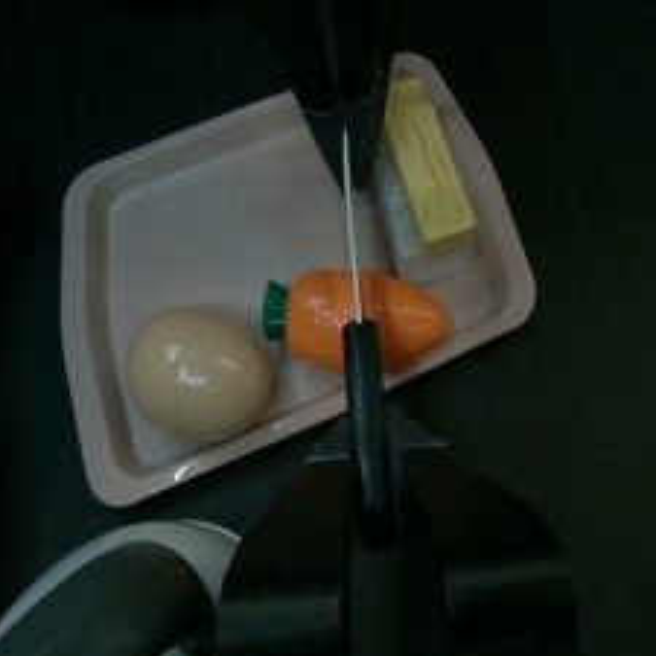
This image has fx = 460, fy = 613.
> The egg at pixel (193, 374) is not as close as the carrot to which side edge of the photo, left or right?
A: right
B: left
A
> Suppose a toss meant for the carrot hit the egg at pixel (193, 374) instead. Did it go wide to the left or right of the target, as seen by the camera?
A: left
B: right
A
